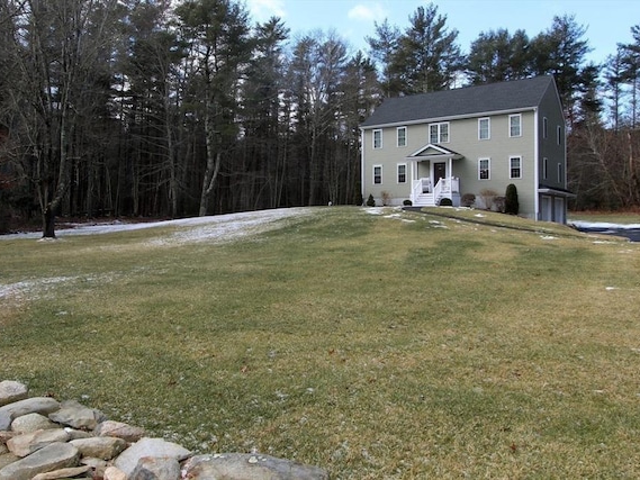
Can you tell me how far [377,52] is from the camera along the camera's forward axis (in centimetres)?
3997

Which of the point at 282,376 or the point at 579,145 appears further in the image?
the point at 579,145

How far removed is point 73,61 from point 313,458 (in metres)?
16.8

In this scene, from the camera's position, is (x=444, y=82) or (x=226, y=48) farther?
(x=444, y=82)

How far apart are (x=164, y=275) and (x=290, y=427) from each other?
6215mm

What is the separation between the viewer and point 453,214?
19082 mm

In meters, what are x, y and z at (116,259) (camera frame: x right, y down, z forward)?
(-4.71, 0.44, 11.15)

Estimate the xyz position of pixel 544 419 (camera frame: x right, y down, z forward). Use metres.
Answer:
(1.47, 1.18, 3.10)

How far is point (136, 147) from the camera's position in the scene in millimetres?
34273

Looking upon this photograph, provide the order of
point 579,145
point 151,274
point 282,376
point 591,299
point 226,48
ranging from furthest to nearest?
1. point 579,145
2. point 226,48
3. point 151,274
4. point 591,299
5. point 282,376

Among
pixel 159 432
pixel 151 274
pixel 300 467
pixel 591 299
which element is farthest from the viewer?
pixel 151 274

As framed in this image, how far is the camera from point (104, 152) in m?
32.2

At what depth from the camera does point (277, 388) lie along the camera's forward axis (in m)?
3.70

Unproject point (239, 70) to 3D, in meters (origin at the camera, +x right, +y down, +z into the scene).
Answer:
(-5.01, -10.53, 29.70)

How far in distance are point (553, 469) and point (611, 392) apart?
137 centimetres

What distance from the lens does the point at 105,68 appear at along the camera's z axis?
2101 cm

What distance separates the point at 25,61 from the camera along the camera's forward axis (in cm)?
1586

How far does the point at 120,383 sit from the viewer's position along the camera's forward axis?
150 inches

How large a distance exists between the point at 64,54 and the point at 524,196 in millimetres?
20037

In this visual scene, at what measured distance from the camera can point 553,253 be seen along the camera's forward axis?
35.1 feet

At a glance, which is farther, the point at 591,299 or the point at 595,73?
the point at 595,73

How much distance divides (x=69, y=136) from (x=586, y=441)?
20939 millimetres

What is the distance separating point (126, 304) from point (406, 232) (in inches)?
367
